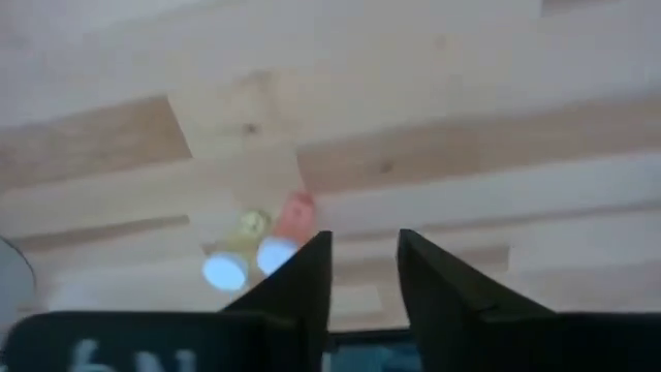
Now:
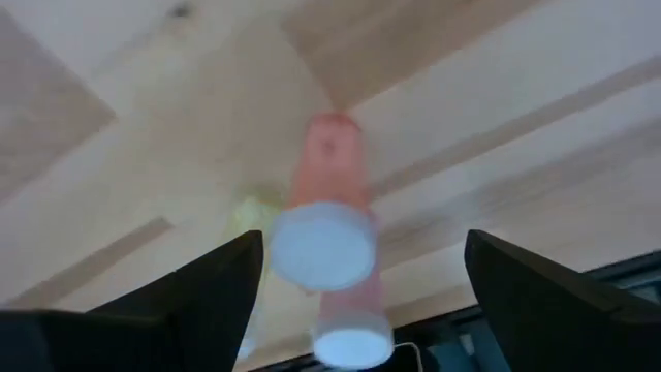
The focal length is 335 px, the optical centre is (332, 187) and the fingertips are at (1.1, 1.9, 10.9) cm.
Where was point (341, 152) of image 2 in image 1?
[303, 217]
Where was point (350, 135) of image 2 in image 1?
[310, 211]
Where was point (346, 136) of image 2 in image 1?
[307, 211]
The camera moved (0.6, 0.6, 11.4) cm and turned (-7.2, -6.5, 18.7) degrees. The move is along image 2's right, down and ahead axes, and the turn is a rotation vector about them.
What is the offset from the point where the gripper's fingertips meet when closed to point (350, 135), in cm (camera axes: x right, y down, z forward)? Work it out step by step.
Same point in image 1: (310, 211)
Lens distortion: small
Without the rotation = (310, 211) rotated by (7.2, 6.5, -18.7) degrees = (349, 169)
Shift in y = 169 - 135 = 34 px
Pixels from centre = 169 - 187 = -18 px
Depth = (focal length × move down - pixels from centre × move ahead) / shift = (335 × 0.6 - (-18) × 11.4) / 34 = (201 - (-205.2)) / 34 = 406.2 / 34 = 11.9 cm
Right of the camera = (x - centre x) × depth / focal length = (350 - 332) × 11.9 / 335 = 0.6 cm
Down from the camera = (y - centre y) × depth / focal length = (135 - 187) × 11.9 / 335 = -1.8 cm
Offset = (right, down, depth) - fingertips = (0.6, -1.8, 11.9) - (1.1, 1.9, 10.9) = (-0.5, -3.7, 1.0) cm
Is that point where the fingertips would close? no
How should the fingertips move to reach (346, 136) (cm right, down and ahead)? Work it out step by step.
Same point in image 1: (307, 211)
Lens distortion: small
Without the rotation = (307, 211) rotated by (7.2, 6.5, -18.7) degrees = (347, 170)
Shift in y = 170 - 136 = 34 px
Pixels from centre = 170 - 187 = -17 px
Depth = (focal length × move down - pixels from centre × move ahead) / shift = (335 × 0.6 - (-17) × 11.4) / 34 = (201 - (-193.8)) / 34 = 394.8 / 34 = 11.6 cm
Right of the camera = (x - centre x) × depth / focal length = (346 - 332) × 11.6 / 335 = 0.5 cm
Down from the camera = (y - centre y) × depth / focal length = (136 - 187) × 11.6 / 335 = -1.8 cm
Offset = (right, down, depth) - fingertips = (0.5, -1.8, 11.6) - (1.1, 1.9, 10.9) = (-0.6, -3.7, 0.7) cm
Is that point where the fingertips would close? no
